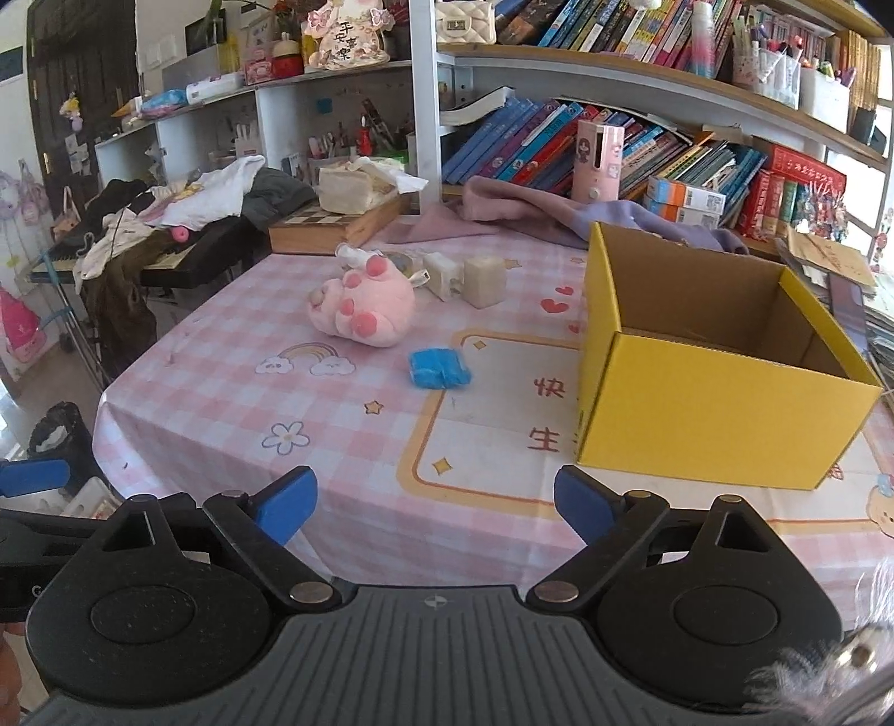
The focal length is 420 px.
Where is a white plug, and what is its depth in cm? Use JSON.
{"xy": [441, 275], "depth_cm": 47.5}
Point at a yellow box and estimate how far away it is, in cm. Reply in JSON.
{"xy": [721, 391], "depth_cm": 22.2}
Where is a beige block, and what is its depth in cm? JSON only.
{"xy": [485, 273], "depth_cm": 45.7}
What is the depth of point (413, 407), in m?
0.356
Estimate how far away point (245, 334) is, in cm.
45.9
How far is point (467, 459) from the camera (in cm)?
31.0
